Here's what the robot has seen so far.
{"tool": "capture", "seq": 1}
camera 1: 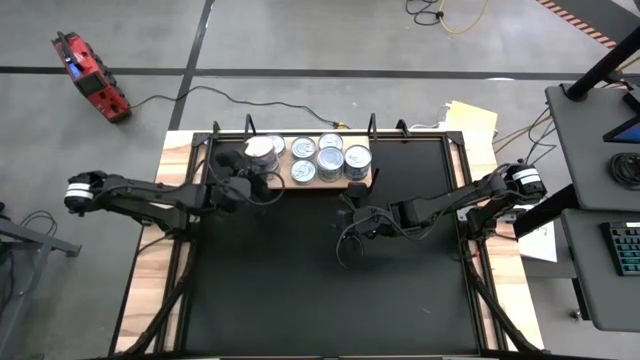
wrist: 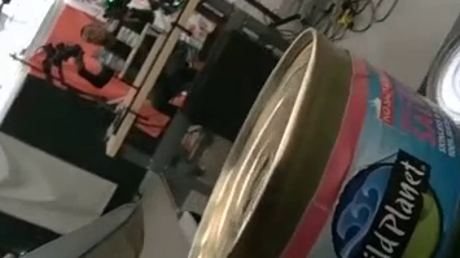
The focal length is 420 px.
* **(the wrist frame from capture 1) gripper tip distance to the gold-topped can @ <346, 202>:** 1 in
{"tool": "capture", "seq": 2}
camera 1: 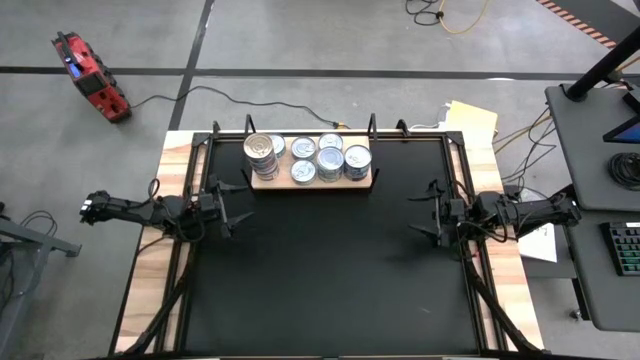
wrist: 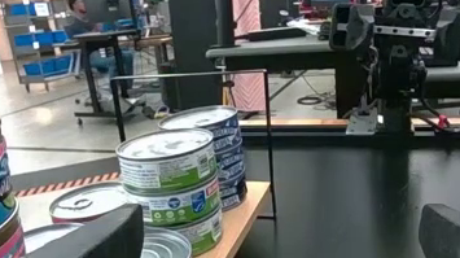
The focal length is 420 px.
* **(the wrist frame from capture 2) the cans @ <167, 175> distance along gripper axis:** 8 in
